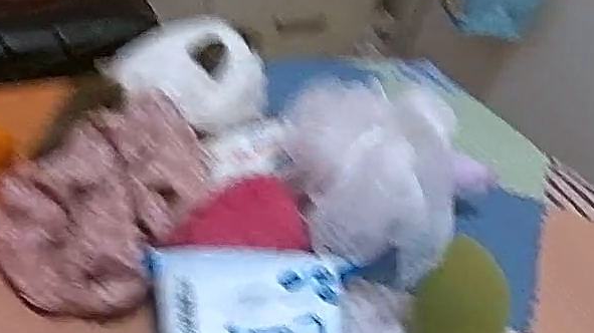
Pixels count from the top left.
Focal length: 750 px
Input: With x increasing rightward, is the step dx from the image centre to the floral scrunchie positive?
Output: no
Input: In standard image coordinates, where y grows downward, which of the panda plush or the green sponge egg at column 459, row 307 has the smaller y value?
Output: the panda plush
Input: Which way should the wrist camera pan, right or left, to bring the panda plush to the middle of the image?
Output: left
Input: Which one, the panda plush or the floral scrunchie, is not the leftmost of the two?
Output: the panda plush
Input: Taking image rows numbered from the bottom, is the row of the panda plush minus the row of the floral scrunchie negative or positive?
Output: positive
